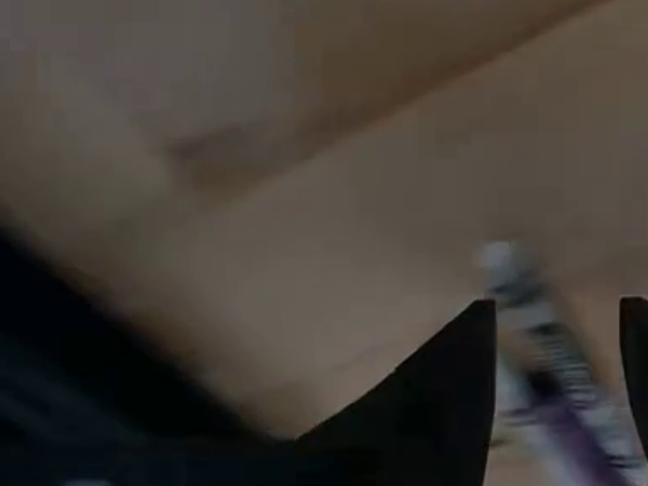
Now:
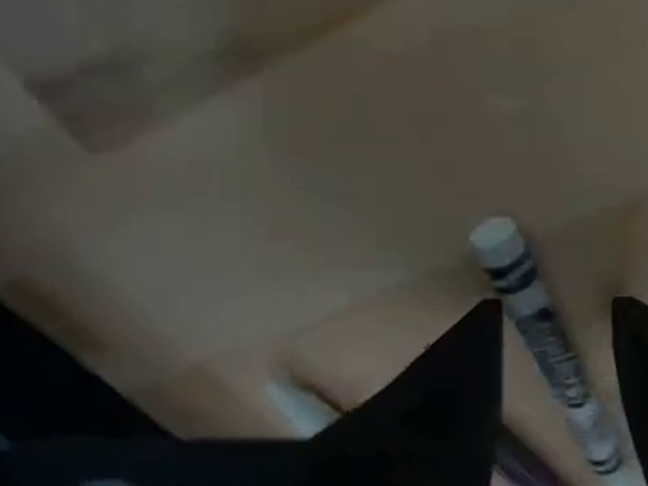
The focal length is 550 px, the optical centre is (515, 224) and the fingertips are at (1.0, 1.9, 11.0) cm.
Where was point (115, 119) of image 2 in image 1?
[235, 174]
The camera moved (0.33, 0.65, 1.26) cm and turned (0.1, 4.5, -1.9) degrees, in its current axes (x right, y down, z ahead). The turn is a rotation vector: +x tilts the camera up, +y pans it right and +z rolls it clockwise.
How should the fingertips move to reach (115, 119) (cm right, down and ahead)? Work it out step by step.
Match in image 1: (235, 174)
Lens distortion: small
With the camera's turn undone = (235, 174) rotated by (-0.1, -4.5, 1.9) degrees = (180, 162)
Shift in x = 180 - 115 = 65 px
Pixels from centre = 180 - 515 = -335 px
Depth = (focal length × move right - pixels from centre × move ahead) / shift = (550 × 0.33 - (-335) × 1.26) / 65 = (181.5 - (-422.1)) / 65 = 603.6 / 65 = 9.3 cm
Right of the camera = (x - centre x) × depth / focal length = (115 - 515) × 9.3 / 550 = -6.8 cm
Down from the camera = (y - centre y) × depth / focal length = (119 - 224) × 9.3 / 550 = -1.8 cm
From the fingertips = (right, down, depth) - fingertips = (-6.8, -1.8, 9.3) - (1.0, 1.9, 11.0) = (-7.8, -3.7, -1.7) cm
Would the fingertips close on that exact spot? no
